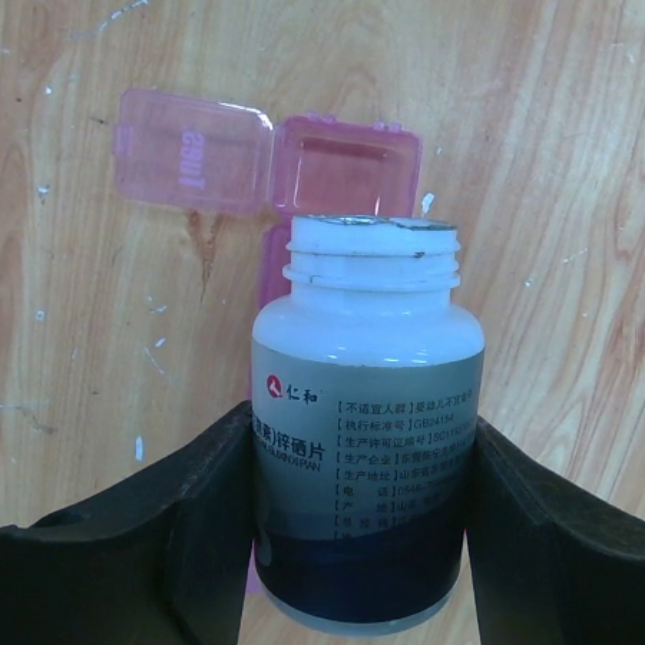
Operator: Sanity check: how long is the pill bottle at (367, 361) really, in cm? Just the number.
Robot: 8.4
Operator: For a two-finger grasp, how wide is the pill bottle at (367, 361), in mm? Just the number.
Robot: 45
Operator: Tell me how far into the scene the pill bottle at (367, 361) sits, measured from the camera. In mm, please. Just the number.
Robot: 100
